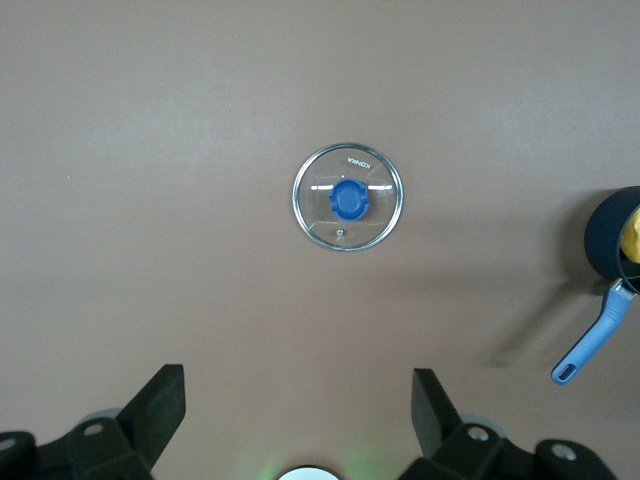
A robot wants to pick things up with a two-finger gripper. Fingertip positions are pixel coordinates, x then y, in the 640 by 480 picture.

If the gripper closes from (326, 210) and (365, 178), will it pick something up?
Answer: Yes

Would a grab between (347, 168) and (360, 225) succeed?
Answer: Yes

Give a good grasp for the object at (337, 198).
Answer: [[328, 214], [370, 182]]

